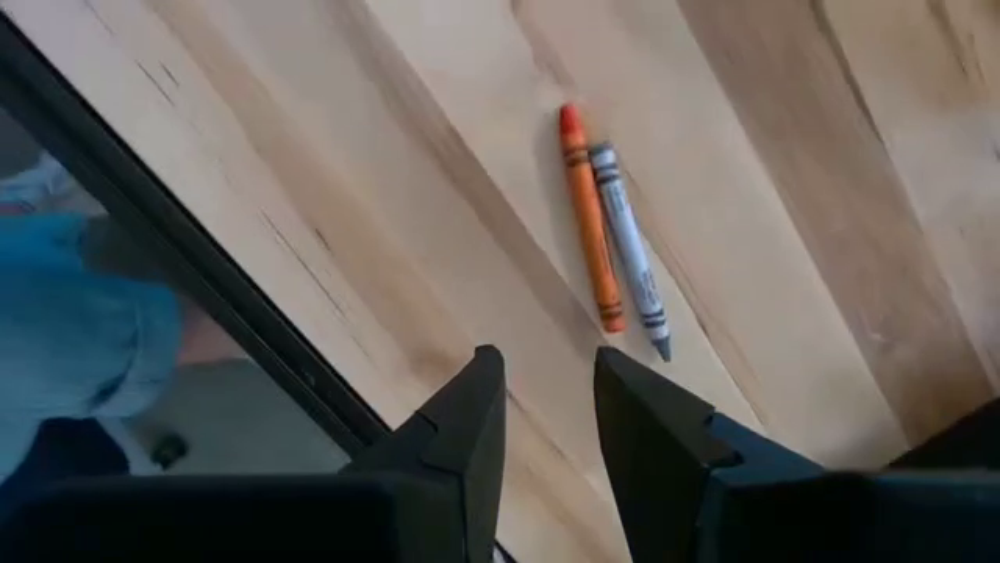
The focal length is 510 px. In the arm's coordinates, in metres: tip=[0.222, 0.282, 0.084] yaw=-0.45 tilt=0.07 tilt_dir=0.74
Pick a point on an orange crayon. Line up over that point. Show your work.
Orange crayon: at (589, 218)
Where the gripper would land: (531, 262)
Offset right in the picture: about 0.021 m
Offset up in the picture: about 0.019 m
Picture right, in the arm's axes = (cos(yaw), sin(yaw)) = (cos(-0.45), sin(-0.45)) = (0.900, -0.435)
Picture up, in the arm's axes = (-sin(yaw), cos(yaw)) = (0.435, 0.900)
Move = offset right * picture right + offset up * picture up = 0.021 * (0.900, -0.435) + 0.019 * (0.435, 0.900) = (0.027, 0.008) m
Target = tip + move = (0.222, 0.282) + (0.027, 0.008) = (0.249, 0.290) m
Length of the move = sqrt(0.027^2 + 0.008^2) = 0.028 m
Lined up before moving (within 0.02 m)? 0.028 >= 0.02, so no
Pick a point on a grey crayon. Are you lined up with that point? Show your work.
Grey crayon: at (628, 251)
Where the gripper would land: (531, 262)
Offset right in the picture: about 0.036 m
Offset up in the picture: about 0.006 m
Picture right, in the arm's axes = (cos(yaw), sin(yaw)) = (cos(-0.45), sin(-0.45)) = (0.900, -0.435)
Picture up, in the arm's axes = (-sin(yaw), cos(yaw)) = (0.435, 0.900)
Move = offset right * picture right + offset up * picture up = 0.036 * (0.900, -0.435) + 0.006 * (0.435, 0.900) = (0.035, -0.010) m
Target = tip + move = (0.222, 0.282) + (0.035, -0.010) = (0.257, 0.272) m
Length of the move = sqrt(0.035^2 + (-0.010)^2) = 0.036 m
Lined up (within 0.02 m)? 0.036 >= 0.02, so no
